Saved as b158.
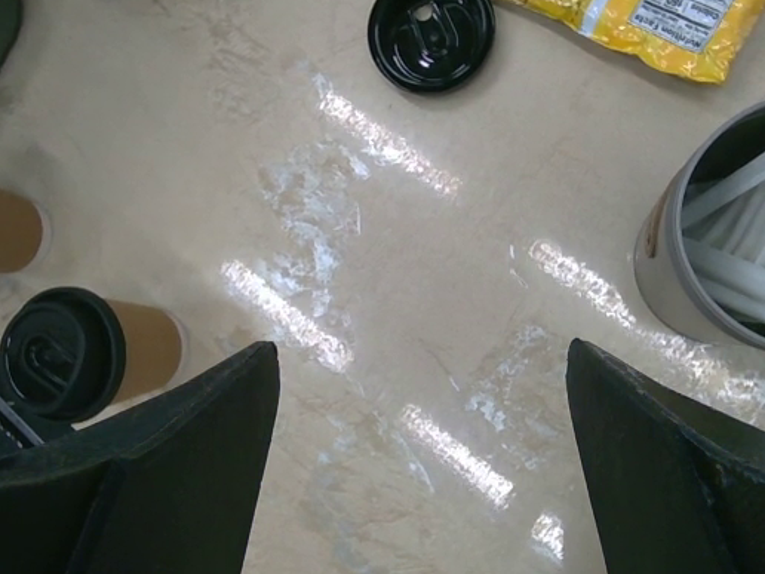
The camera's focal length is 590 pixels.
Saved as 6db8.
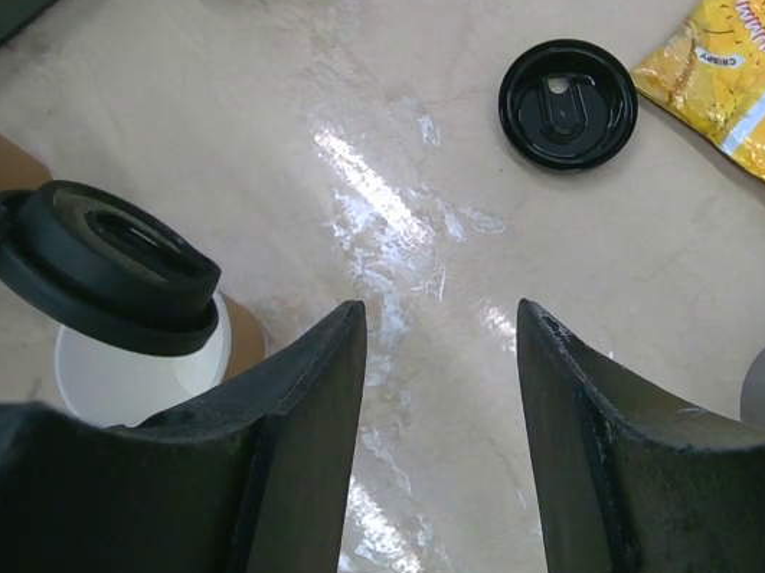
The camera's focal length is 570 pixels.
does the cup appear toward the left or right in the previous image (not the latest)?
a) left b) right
a
